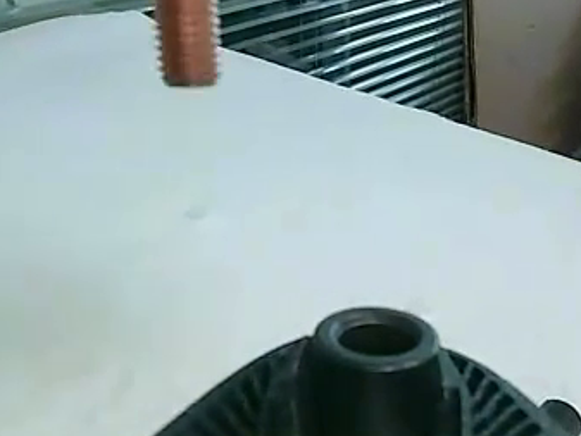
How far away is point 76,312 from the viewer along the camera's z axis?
355 mm

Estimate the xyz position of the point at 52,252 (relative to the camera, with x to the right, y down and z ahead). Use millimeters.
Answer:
(-114, 17, 398)

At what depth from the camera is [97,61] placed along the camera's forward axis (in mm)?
633

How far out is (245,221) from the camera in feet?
1.381

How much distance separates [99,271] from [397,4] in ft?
3.155

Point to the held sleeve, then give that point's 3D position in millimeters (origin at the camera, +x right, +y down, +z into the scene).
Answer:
[369,428], at (12, 33, 119)

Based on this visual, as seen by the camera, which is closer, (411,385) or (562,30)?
(411,385)

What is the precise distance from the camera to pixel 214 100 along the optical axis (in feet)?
1.850

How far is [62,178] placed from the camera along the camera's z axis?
0.465 m

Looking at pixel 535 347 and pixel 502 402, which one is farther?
pixel 535 347

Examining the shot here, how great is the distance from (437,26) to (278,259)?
39.81 inches

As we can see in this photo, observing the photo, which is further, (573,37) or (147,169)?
(573,37)

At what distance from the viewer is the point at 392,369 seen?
4.55 inches

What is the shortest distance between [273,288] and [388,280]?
55 millimetres

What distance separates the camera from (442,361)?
0.125 metres

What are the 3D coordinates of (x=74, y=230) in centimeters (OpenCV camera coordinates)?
(-10.8, 0.6, 41.6)

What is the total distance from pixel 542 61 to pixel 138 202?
125.1 cm

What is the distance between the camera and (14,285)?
37.5 cm
